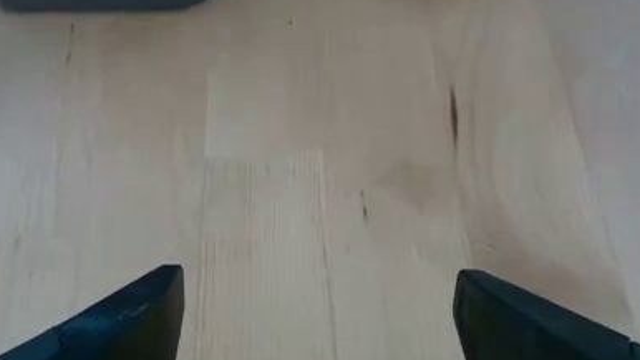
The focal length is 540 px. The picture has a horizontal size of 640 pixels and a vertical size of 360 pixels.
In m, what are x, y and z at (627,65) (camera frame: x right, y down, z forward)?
(0.117, -0.044, 0.221)

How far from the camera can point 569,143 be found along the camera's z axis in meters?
0.206

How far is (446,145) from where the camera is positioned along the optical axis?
206 millimetres

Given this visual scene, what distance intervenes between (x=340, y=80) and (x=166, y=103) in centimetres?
7.2

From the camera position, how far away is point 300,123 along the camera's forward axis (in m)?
0.212

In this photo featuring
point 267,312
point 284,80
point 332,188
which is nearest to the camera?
point 267,312

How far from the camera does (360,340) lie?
0.174 meters

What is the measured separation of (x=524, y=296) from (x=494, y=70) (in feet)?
0.474

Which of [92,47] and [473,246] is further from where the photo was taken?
[92,47]

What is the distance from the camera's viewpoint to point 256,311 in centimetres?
17.9

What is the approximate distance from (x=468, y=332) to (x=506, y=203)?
0.340 ft

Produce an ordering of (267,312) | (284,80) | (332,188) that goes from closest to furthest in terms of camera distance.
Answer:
(267,312) → (332,188) → (284,80)

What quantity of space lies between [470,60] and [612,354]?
6.58 inches

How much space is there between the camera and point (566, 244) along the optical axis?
18.8 centimetres

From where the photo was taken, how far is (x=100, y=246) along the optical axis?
19.0 cm

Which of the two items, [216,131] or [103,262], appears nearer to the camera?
[103,262]

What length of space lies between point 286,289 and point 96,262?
7.0cm

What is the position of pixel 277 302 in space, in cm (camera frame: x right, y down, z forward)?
(-1.5, 4.2, 18.0)

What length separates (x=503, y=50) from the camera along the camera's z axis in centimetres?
22.6

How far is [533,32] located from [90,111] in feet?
0.606

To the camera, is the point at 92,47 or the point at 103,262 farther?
the point at 92,47

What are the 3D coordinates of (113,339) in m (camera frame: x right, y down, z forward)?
(-0.028, 0.022, 0.070)

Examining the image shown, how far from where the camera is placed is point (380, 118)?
21.2 cm
